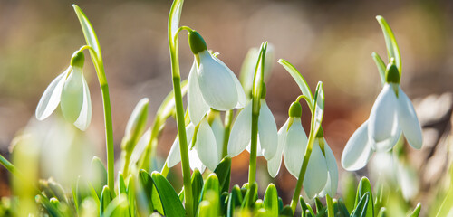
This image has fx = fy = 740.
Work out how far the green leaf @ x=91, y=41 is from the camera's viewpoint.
~237 mm
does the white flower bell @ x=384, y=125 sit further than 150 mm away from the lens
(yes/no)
yes
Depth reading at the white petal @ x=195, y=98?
~222 mm
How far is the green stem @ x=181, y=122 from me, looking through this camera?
~222 mm
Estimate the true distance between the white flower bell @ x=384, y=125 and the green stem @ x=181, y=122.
~59 mm
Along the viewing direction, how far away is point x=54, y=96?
~223 mm
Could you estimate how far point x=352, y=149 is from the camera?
~223 mm
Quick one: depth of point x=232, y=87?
~213 mm
